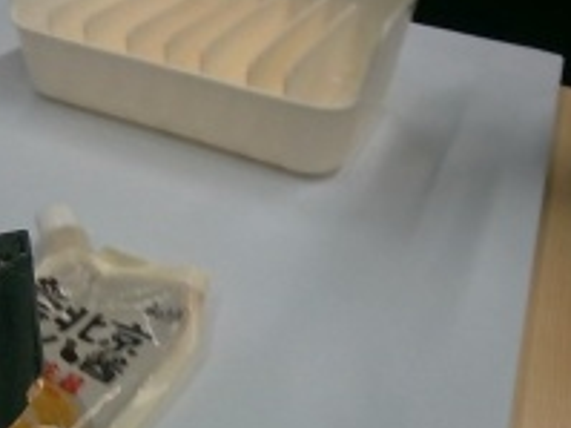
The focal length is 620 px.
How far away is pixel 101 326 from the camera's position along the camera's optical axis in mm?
246

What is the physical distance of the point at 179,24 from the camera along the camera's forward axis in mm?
385

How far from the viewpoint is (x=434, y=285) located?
0.298 m

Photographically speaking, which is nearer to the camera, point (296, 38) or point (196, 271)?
point (196, 271)

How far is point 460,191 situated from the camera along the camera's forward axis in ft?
1.207

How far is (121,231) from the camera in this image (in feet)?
1.006

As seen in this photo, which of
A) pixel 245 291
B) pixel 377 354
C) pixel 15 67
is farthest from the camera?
pixel 15 67

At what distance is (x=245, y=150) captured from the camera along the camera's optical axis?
0.360 meters

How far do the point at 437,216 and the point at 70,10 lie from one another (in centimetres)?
24.8

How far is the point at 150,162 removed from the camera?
35.8 cm

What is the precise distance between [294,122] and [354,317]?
4.45 inches

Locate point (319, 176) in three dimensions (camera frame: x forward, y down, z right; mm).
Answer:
(364, -21, 20)

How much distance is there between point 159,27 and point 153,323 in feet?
0.642

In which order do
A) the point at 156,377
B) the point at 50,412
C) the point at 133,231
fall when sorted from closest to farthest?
1. the point at 50,412
2. the point at 156,377
3. the point at 133,231

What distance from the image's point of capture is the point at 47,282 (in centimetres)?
25.1

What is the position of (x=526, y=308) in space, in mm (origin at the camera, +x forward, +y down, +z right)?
(301, 46, 117)

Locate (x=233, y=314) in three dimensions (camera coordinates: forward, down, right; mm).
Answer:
(270, 44, -23)

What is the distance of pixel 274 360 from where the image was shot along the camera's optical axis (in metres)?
0.252

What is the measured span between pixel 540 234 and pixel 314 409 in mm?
189

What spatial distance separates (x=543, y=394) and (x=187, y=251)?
17.0cm

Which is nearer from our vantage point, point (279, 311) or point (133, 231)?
point (279, 311)

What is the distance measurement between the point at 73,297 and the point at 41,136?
5.96 inches

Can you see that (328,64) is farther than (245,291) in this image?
Yes
